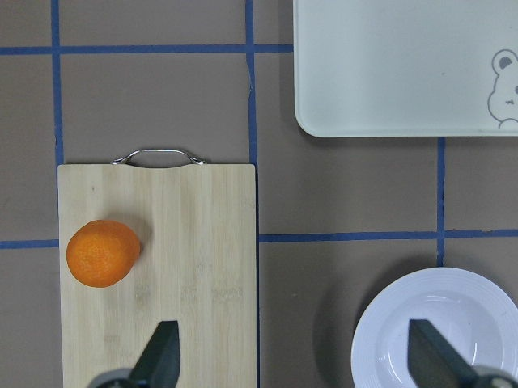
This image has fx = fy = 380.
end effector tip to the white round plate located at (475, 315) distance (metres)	0.423
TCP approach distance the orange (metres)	0.236
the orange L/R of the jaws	left
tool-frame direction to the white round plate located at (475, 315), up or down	down
